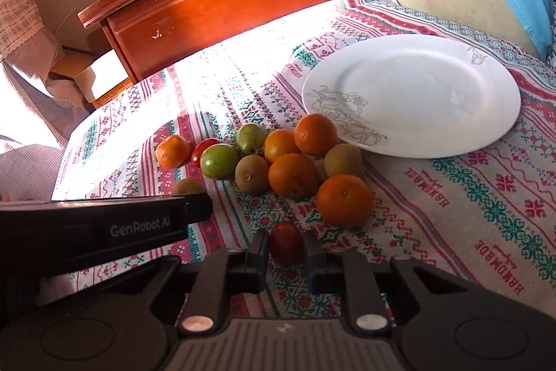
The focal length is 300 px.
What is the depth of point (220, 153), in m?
0.22
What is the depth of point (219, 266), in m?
0.08
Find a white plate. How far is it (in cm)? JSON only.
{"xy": [410, 96], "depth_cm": 23.9}
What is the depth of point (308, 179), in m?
0.19
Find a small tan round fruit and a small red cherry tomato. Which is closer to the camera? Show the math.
Small tan round fruit: pixel (251, 171), depth ≈ 20.3 cm
Small red cherry tomato: pixel (200, 148), depth ≈ 24.5 cm
Depths: 20.3 < 24.5
Closer: small tan round fruit
